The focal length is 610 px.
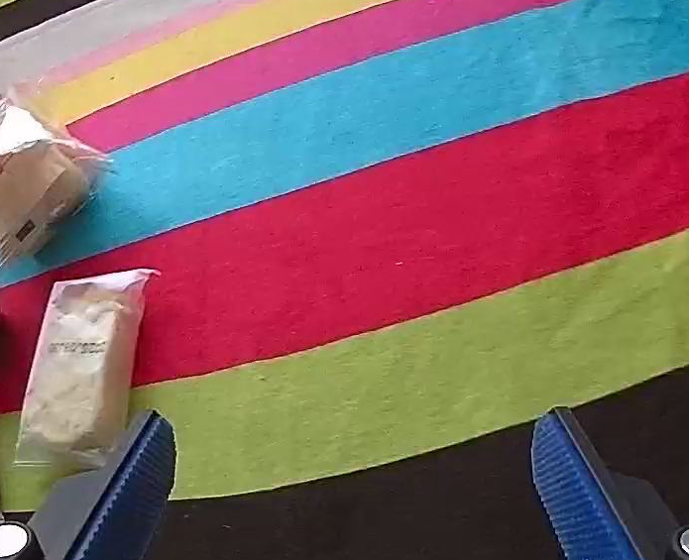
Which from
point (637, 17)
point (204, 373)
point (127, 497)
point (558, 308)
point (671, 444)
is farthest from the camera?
point (637, 17)

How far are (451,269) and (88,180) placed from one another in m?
0.166

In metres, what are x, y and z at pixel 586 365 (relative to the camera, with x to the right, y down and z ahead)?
(0.069, 0.025, 0.164)

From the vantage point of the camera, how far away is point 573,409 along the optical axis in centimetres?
15.9

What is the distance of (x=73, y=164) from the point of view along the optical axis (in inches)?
9.48

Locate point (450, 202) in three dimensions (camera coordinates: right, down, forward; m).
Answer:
(0.037, -0.027, 0.209)

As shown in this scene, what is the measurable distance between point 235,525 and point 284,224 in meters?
0.111

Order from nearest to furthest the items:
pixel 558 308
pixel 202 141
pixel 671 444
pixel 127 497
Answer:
pixel 127 497 → pixel 671 444 → pixel 558 308 → pixel 202 141

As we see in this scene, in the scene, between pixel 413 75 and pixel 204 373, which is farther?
pixel 413 75

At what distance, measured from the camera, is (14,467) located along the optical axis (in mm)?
209

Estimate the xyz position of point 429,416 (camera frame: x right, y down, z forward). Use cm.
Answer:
(2.5, 4.0, 17.2)

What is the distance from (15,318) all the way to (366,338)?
0.169 metres

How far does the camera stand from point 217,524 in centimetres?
17.4

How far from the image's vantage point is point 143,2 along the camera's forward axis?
36.5 centimetres

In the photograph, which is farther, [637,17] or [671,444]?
[637,17]

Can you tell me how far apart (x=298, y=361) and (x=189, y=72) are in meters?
0.187

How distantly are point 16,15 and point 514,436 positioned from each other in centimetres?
46.1

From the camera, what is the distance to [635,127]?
19.9 cm

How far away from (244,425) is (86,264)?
0.383 feet

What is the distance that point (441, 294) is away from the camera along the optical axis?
0.192m

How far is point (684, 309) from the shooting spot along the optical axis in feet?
0.530

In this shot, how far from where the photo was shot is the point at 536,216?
0.639 ft

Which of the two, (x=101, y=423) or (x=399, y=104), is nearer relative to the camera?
(x=101, y=423)
